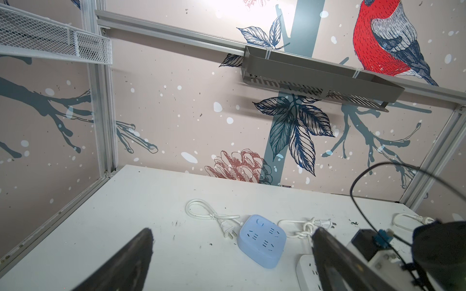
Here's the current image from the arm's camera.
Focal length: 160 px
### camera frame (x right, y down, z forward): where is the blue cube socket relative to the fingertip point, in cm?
(6.7, 15.3, 27.7)

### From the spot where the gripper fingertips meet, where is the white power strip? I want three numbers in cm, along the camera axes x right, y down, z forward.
(14.9, 18.6, 23.1)

